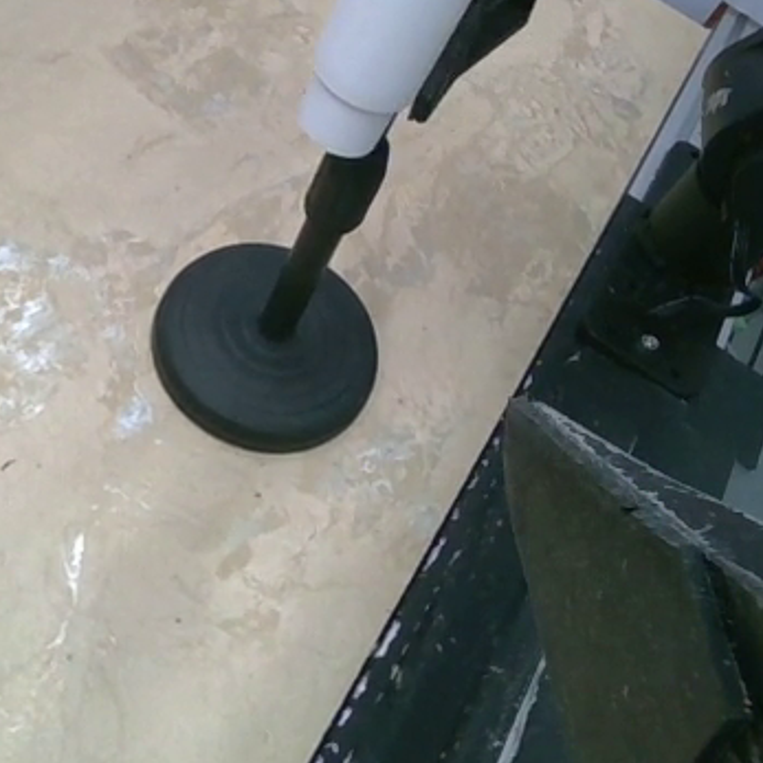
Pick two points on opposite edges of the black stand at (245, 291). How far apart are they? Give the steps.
Real size ≈ 9.3 cm
Opposite edges: (170, 287), (357, 297)
Size in the image = √((357 − 170)² + (297 − 287)²) = 187 px
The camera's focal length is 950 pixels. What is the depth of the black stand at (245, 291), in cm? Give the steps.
Depth = focal length × real size / size in the image = 950 × 9.3 / 187 = 47.2 cm
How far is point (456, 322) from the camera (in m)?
0.503
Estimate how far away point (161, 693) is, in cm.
35.9
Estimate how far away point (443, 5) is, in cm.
29.8
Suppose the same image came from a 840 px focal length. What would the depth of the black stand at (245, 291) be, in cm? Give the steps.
Depth = focal length × real size / size in the image = 840 × 9.3 / 187 = 41.8 cm
